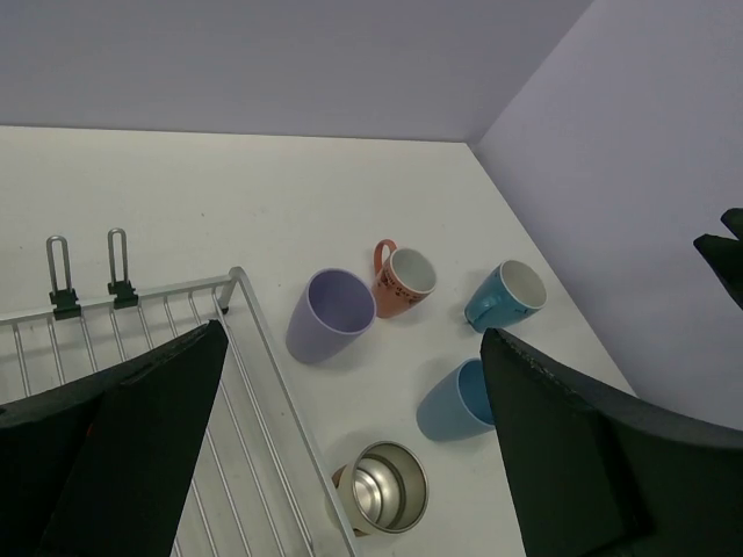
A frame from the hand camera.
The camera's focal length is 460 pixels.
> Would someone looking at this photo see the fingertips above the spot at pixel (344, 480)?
Yes.
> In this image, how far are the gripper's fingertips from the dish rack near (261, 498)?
35.0 cm from the fingertips.
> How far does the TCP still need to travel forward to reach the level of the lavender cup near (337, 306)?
22.6 cm.
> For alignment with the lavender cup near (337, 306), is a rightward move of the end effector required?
no
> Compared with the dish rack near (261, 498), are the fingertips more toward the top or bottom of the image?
The fingertips are nearer the top of the image than the dish rack near (261, 498).
